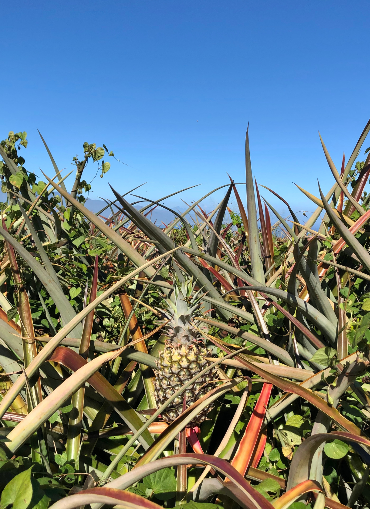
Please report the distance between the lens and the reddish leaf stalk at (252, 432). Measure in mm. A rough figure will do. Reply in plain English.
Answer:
Its depth is about 720 mm.
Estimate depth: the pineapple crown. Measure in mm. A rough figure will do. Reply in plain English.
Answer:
I'd say 832 mm.
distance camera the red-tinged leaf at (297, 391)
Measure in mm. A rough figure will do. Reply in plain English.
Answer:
Close to 644 mm.
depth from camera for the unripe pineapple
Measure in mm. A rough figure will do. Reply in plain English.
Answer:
Depth: 771 mm.
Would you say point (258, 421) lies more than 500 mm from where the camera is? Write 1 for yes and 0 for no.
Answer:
1
